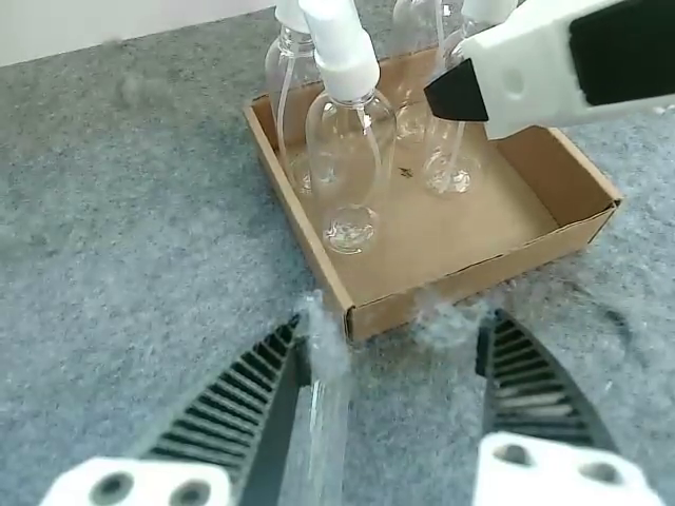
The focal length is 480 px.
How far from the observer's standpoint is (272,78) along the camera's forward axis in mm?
237

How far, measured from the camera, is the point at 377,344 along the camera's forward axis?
244 mm

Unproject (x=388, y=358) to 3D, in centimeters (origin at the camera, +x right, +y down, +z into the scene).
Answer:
(2.6, 5.4, 24.0)

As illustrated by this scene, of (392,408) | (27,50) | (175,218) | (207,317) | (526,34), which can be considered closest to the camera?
(526,34)

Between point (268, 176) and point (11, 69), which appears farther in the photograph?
point (11, 69)

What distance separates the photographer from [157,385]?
236mm

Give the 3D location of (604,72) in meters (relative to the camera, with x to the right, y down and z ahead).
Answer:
(0.066, -0.044, 0.118)

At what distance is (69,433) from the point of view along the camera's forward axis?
22.4 cm

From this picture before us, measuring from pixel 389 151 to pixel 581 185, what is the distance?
0.108 m

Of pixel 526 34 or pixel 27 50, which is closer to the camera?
pixel 526 34

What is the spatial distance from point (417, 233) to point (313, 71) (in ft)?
0.355

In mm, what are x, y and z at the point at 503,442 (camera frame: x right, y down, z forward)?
(28, 32, 80)

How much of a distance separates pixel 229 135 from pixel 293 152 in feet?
0.204

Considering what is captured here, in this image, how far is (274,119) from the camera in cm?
26.8

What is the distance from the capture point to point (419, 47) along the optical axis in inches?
10.69

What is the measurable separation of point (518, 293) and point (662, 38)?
0.171 meters

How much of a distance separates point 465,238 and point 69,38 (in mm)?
348

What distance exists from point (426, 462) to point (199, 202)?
0.196m

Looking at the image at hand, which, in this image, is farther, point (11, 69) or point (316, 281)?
point (11, 69)

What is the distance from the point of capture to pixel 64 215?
29.6 centimetres

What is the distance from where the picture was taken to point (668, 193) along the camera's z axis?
0.949 ft

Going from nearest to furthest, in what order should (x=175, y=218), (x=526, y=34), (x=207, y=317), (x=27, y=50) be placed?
(x=526, y=34)
(x=207, y=317)
(x=175, y=218)
(x=27, y=50)

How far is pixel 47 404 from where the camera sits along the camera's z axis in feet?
0.762
